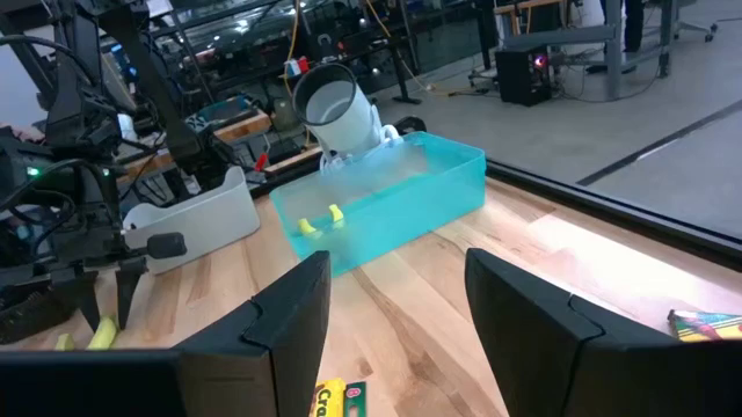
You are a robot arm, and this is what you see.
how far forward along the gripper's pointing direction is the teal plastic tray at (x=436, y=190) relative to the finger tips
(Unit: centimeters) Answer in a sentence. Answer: The remaining forward travel before the fingers are even with the teal plastic tray is 31.6 centimeters.
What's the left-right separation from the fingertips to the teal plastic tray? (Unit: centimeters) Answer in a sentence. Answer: The left/right displacement of the teal plastic tray relative to the tool tip is 6.6 centimeters to the right.
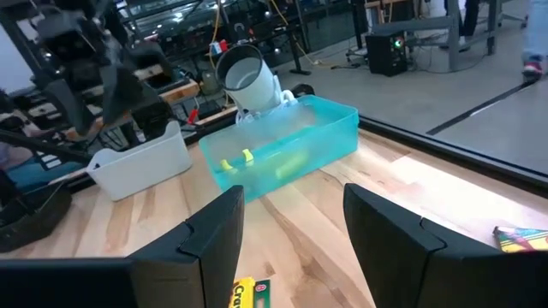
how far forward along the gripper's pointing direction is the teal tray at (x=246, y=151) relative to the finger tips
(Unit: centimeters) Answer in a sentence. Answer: The remaining forward travel before the fingers are even with the teal tray is 41.4 centimeters.
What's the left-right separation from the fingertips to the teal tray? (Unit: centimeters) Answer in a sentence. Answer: The left/right displacement of the teal tray relative to the tool tip is 6.2 centimeters to the left.
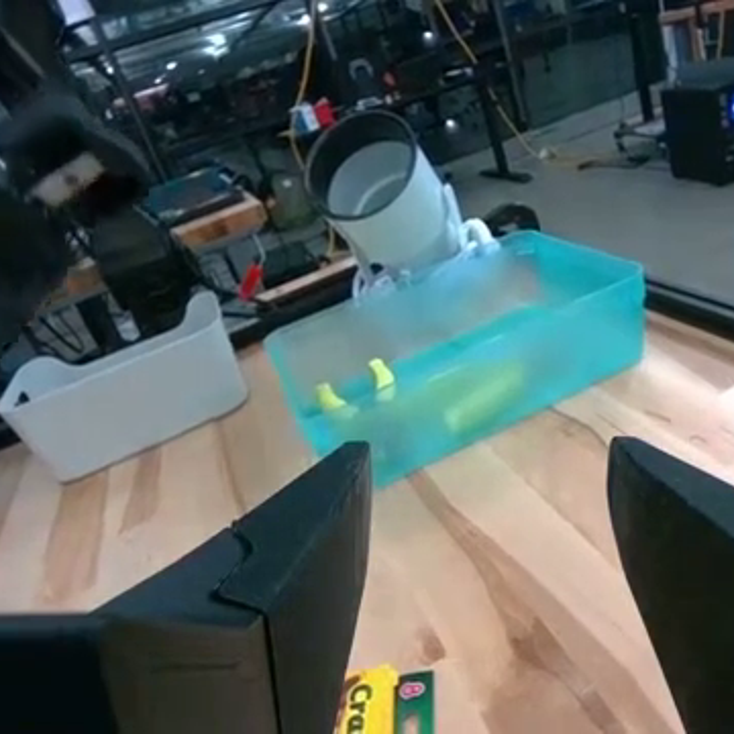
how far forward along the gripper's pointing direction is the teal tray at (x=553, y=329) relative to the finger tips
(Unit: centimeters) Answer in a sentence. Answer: The remaining forward travel before the fingers are even with the teal tray is 31.4 centimeters.
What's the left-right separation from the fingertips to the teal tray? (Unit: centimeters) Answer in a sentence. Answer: The left/right displacement of the teal tray relative to the tool tip is 6.3 centimeters to the right.
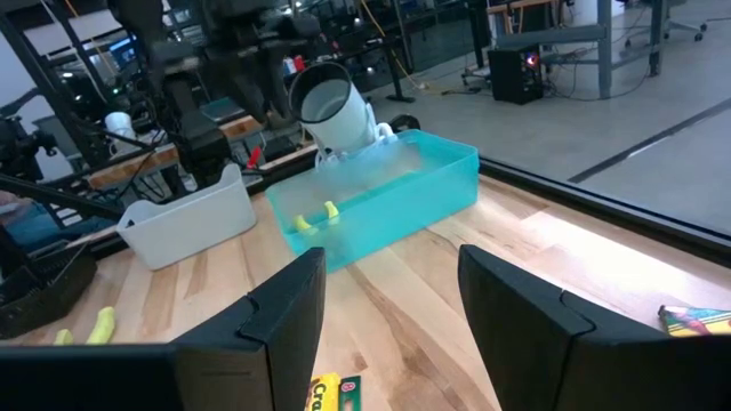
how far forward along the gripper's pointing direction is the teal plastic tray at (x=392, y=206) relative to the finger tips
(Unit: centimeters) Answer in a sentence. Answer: The remaining forward travel before the fingers are even with the teal plastic tray is 29.8 centimeters.
